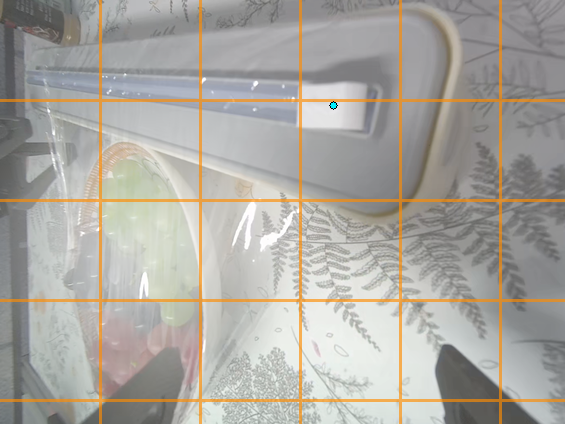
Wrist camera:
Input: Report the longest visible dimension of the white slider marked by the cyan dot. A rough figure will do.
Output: It's about 2cm long.
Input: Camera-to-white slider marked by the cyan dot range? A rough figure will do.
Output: Looks like 8cm.
